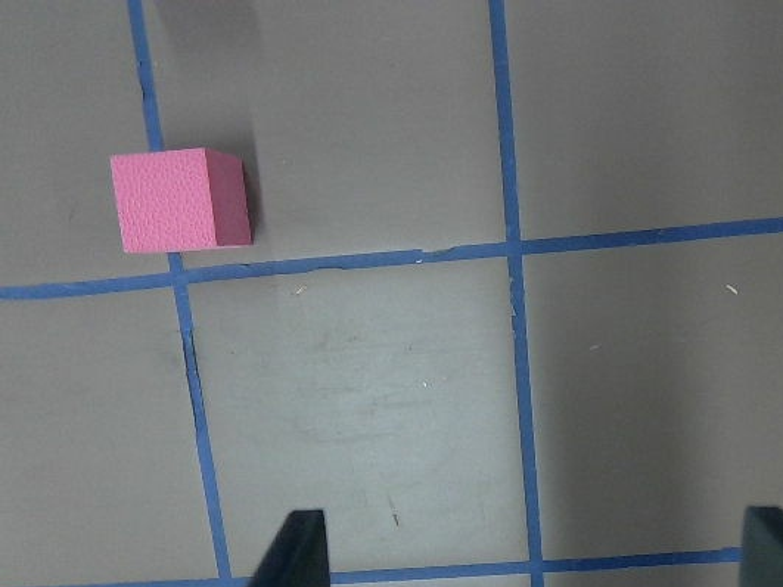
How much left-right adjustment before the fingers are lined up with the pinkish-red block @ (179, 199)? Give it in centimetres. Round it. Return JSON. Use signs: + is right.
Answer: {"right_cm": -21}
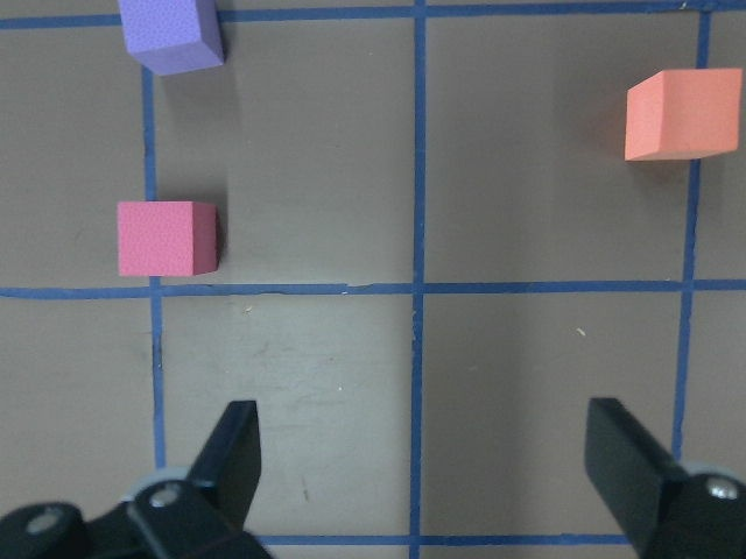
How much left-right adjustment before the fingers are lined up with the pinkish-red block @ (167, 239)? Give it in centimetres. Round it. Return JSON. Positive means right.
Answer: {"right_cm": -19}
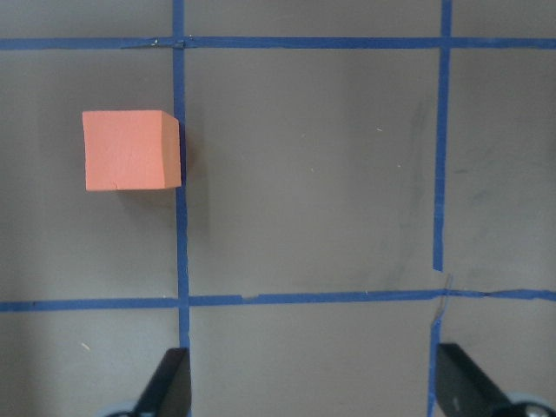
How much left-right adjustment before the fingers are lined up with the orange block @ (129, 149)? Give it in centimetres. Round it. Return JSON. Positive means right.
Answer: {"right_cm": -13}
